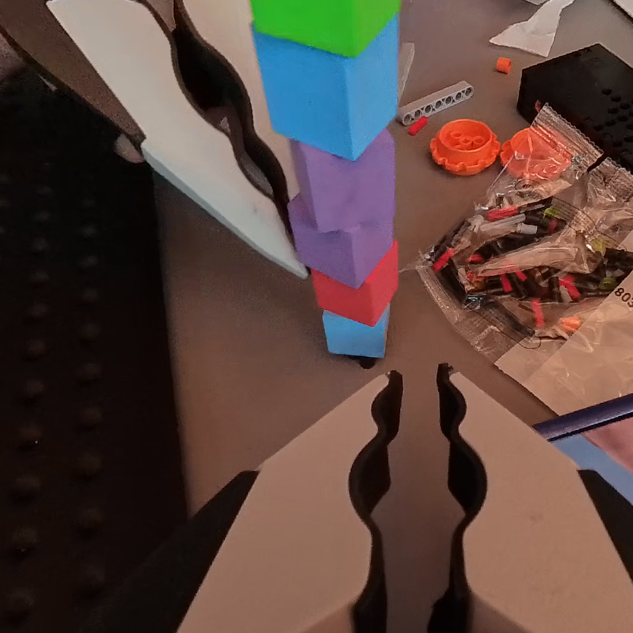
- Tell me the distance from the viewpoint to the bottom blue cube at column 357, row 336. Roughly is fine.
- about 8 inches
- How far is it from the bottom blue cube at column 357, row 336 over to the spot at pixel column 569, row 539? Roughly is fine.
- about 6 inches
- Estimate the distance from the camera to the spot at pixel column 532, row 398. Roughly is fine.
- about 8 inches
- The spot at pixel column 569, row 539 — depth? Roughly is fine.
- about 3 inches
